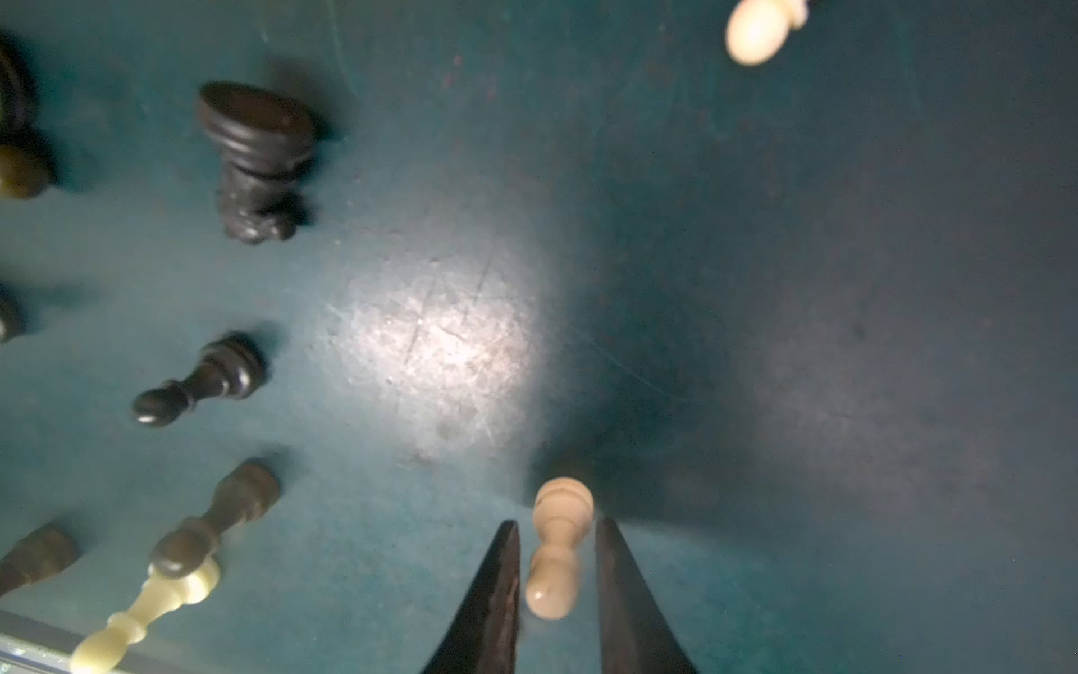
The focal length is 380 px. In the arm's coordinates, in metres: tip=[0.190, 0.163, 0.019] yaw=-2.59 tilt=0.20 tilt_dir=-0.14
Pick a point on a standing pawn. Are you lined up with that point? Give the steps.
Standing pawn: pixel (560, 542)
Going straight down, the gripper lands at: (546, 547)
Gap right in the picture: about 0.005 m
Gap up in the picture: about 0.008 m
Picture right, in the arm's axes = (cos(yaw), sin(yaw)) = (cos(-2.59), sin(-2.59)) = (-0.852, -0.524)
Picture up, in the arm's axes = (-sin(yaw), cos(yaw)) = (0.524, -0.852)
Move = gap right * picture right + gap up * picture up = 0.005 * (-0.852, -0.524) + 0.008 * (0.524, -0.852) = (0.000, -0.009) m
Target = tip + move = (0.190, 0.163) + (0.000, -0.009) = (0.190, 0.154) m
Distance to move = sqrt(0.000^2 + (-0.009)^2) = 0.009 m
Lined up (within 0.02 m)? 0.009 < 0.02, so yes
